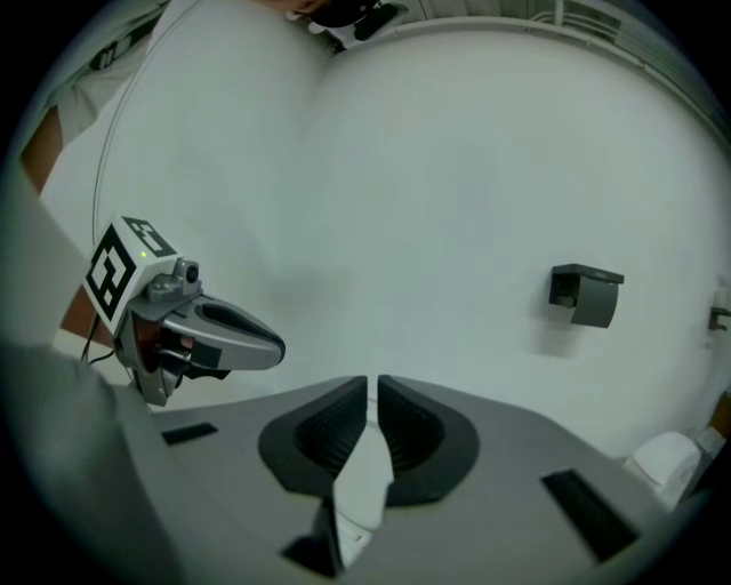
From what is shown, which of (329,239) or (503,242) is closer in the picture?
(503,242)

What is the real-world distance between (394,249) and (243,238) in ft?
2.03

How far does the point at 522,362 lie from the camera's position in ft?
1.20

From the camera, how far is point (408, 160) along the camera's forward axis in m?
0.49

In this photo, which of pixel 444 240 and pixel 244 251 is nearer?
pixel 444 240

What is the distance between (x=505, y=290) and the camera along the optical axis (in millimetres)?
389

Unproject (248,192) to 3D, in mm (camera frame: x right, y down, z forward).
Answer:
(-513, -418, 586)

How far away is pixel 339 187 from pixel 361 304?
0.46m

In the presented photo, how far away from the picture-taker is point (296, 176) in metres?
0.73

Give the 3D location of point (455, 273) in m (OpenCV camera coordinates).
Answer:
(0.240, -0.047, 0.450)

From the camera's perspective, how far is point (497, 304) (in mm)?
400

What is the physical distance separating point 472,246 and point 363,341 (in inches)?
17.88

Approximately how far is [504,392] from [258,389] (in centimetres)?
104.8

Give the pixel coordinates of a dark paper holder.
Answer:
[585, 295]

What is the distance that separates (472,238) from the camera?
424mm

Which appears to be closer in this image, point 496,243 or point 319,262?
point 496,243

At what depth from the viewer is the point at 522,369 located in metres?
0.36

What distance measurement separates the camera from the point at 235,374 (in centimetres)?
62.6
